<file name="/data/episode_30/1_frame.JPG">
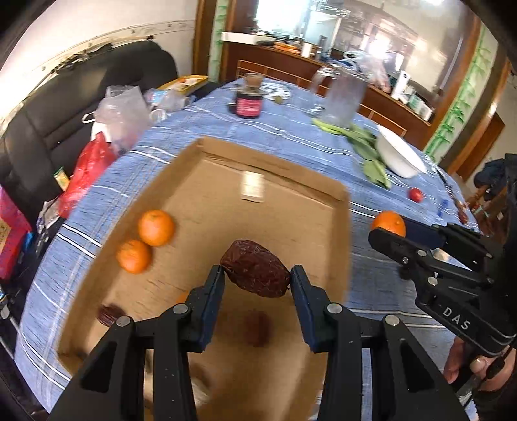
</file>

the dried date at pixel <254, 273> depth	10.6 centimetres
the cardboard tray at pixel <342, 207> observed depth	22.7 centimetres
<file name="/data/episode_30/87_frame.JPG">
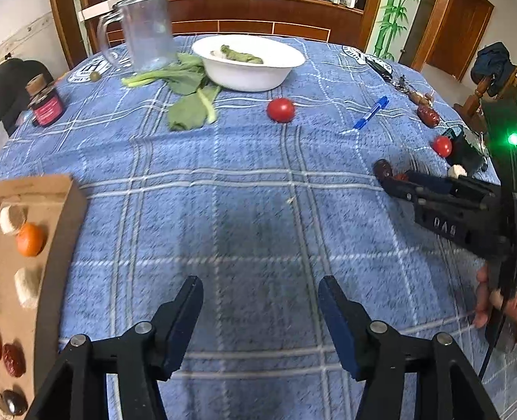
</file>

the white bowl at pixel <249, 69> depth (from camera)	24.5 centimetres
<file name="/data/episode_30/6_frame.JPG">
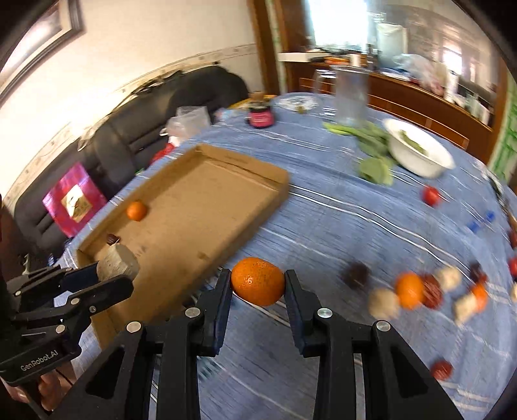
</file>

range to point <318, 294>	17.9 centimetres
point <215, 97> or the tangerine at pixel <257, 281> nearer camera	the tangerine at pixel <257, 281>
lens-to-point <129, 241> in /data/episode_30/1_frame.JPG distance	15.1 centimetres
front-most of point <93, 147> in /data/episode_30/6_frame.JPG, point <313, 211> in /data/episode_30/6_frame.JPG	point <313, 211> in /data/episode_30/6_frame.JPG
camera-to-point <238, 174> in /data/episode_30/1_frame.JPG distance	25.5 centimetres
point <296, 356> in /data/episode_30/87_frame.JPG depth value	13.9 centimetres
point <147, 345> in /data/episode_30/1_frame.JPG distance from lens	6.1 centimetres
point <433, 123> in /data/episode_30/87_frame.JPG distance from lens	29.2 centimetres
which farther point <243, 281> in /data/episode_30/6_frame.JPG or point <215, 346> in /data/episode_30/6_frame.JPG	point <243, 281> in /data/episode_30/6_frame.JPG
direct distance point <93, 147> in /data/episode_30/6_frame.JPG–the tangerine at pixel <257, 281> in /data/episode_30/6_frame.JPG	118.6 centimetres
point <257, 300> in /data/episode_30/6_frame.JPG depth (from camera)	10.4 centimetres
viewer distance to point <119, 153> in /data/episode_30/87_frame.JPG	22.1 centimetres
